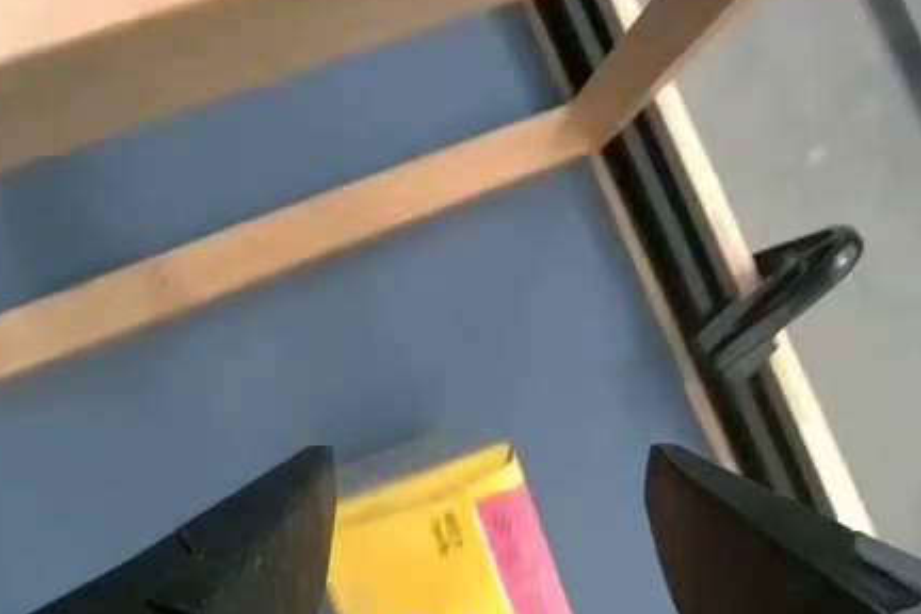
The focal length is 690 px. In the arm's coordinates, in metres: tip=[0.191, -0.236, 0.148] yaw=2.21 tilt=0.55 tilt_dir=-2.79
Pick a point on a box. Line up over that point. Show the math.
Box: at (442, 578)
Spot straight below the gripper: (395, 482)
Error right in the picture ~ -0.004 m
Error up in the picture ~ -0.020 m
Picture right, in the arm's axes = (cos(yaw), sin(yaw)) = (cos(2.21), sin(2.21)) = (-0.597, 0.803)
Picture up, in the arm's axes = (-sin(yaw), cos(yaw)) = (-0.803, -0.597)
Move = error right * picture right + error up * picture up = -0.004 * (-0.597, 0.803) + (-0.020) * (-0.803, -0.597) = (0.018, 0.009) m
New position = tip + move = (0.191, -0.236) + (0.018, 0.009) = (0.209, -0.227) m
Length of the move = sqrt(0.018**2 + 0.009**2) = 0.02012 m
Lined up to begin with (within 0.02 m)? 0.02012 >= 0.02, so no
